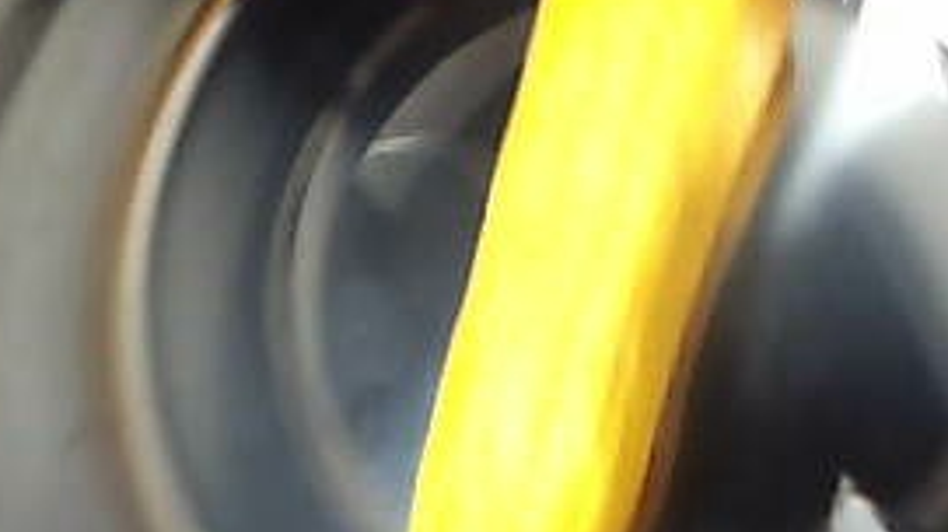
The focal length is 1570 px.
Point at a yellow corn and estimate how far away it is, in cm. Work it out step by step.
Location: (606, 267)
Opposite edges: (474, 255), (707, 316)
Apparent size = √((707 − 474)² + (316 − 255)²) = 241 px
Actual size ≈ 3.8 cm
Distance from the camera = focal length × actual size / apparent size = 1570 × 3.8 / 241 = 24.8 cm
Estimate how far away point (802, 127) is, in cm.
29.1
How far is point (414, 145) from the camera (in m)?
0.31
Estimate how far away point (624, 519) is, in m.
0.23
